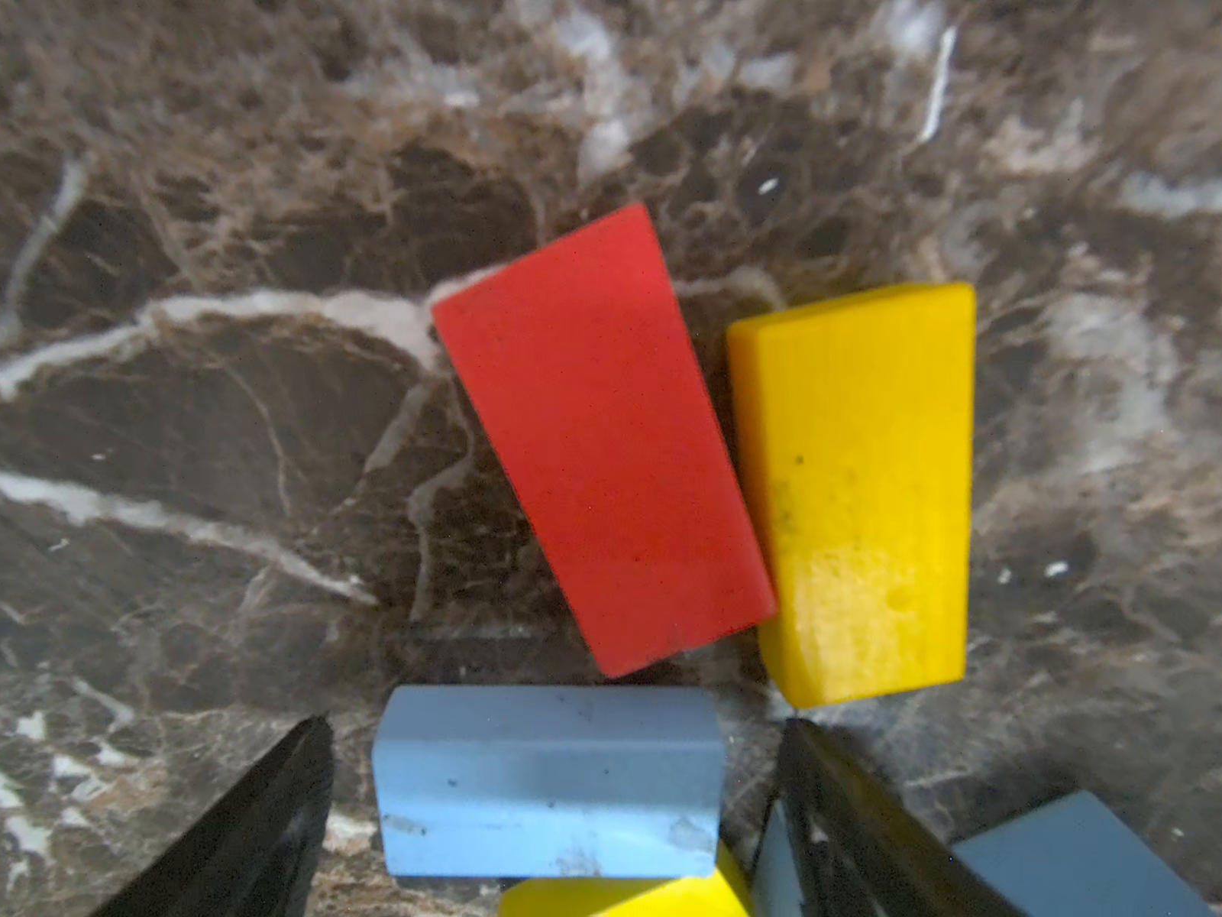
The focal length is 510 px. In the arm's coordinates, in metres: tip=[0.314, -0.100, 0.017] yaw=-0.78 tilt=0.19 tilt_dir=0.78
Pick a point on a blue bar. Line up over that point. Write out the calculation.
Blue bar: at (545, 782)
Going straight down, the gripper lands at: (555, 747)
Gap right in the picture ≈ -0.001 m
Gap up in the picture ≈ 0.000 m
Picture right, in the arm's axes = (cos(yaw), sin(yaw)) = (cos(-0.78), sin(-0.78)) = (0.711, -0.703)
Picture up, in the arm's axes = (-sin(yaw), cos(yaw)) = (0.703, 0.711)
Move = gap right × picture right + gap up × picture up = -0.001 × (0.711, -0.703) + 0.000 × (0.703, 0.711) = (-0.001, 0.001) m
New position = tip + move = (0.314, -0.100) + (-0.001, 0.001) = (0.313, -0.099) m
Distance to move = √((-0.001)² + 0.001²) = 0.001 m
Already lined up (within 0.02 m)? 0.001 < 0.02, so yes
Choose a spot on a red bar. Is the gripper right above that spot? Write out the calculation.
Red bar: at (600, 438)
Going straight down, the gripper lands at: (555, 747)
Gap right in the picture ≈ 0.007 m
Gap up in the picture ≈ 0.057 m
Picture right, in the arm's axes = (cos(yaw), sin(yaw)) = (cos(-0.78), sin(-0.78)) = (0.711, -0.703)
Picture up, in the arm's axes = (-sin(yaw), cos(yaw)) = (0.703, 0.711)
Move = gap right × picture right + gap up × picture up = 0.007 × (0.711, -0.703) + 0.057 × (0.703, 0.711) = (0.045, 0.036) m
New position = tip + move = (0.314, -0.100) + (0.045, 0.036) = (0.359, -0.064) m
Distance to move = √(0.045² + 0.036²) = 0.058 m
Lined up (within 0.02 m)? 0.058 ≥ 0.02, so no
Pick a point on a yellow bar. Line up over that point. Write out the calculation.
Yellow bar: at (858, 493)
Going straight down, the gripper lands at: (555, 747)
Gap right in the picture ≈ 0.043 m
Gap up in the picture ≈ 0.050 m
Picture right, in the arm's axes = (cos(yaw), sin(yaw)) = (cos(-0.78), sin(-0.78)) = (0.711, -0.703)
Picture up, in the arm's axes = (-sin(yaw), cos(yaw)) = (0.703, 0.711)
Move = gap right × picture right + gap up × picture up = 0.043 × (0.711, -0.703) + 0.050 × (0.703, 0.711) = (0.066, 0.005) m
New position = tip + move = (0.314, -0.100) + (0.066, 0.005) = (0.380, -0.095) m
Distance to move = √(0.066² + 0.005²) = 0.066 m
Already lined up (within 0.02 m)? 0.066 ≥ 0.02, so no
